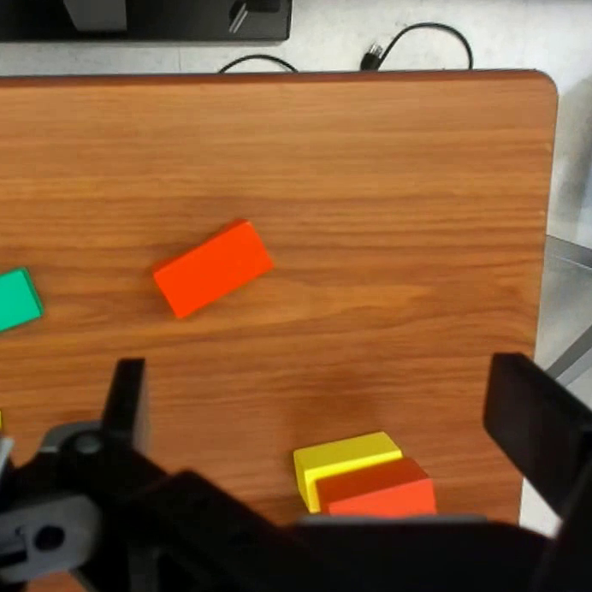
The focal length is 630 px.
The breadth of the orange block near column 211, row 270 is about 3cm.
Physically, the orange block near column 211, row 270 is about 6cm in length.
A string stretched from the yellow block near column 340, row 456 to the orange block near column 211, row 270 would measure 15cm.
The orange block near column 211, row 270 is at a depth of 34cm.
